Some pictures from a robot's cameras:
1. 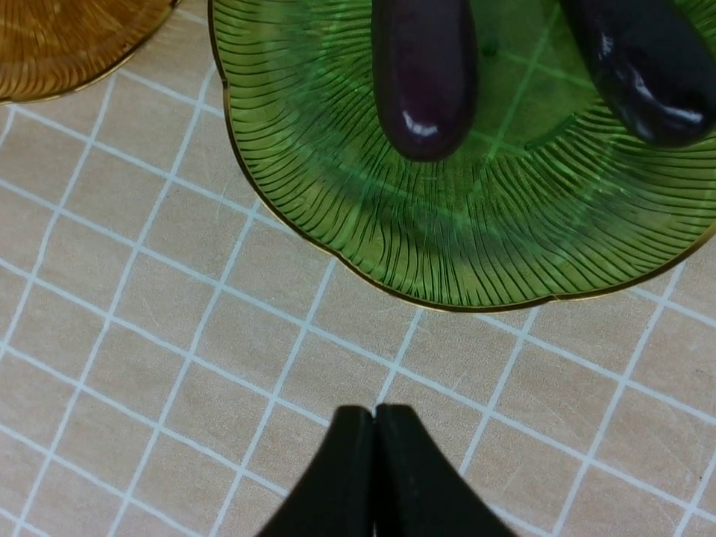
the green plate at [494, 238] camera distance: 32.0 cm
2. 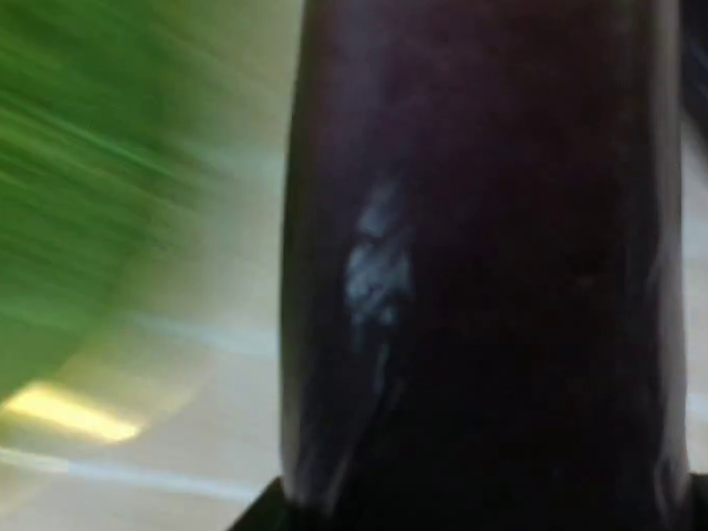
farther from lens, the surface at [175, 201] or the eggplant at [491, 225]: the surface at [175, 201]
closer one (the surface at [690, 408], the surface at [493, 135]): the surface at [493, 135]
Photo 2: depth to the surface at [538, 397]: 8.5 cm
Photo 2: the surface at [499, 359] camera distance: 8.5 cm
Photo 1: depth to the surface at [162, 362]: 34.7 cm
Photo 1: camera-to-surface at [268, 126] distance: 32.3 cm
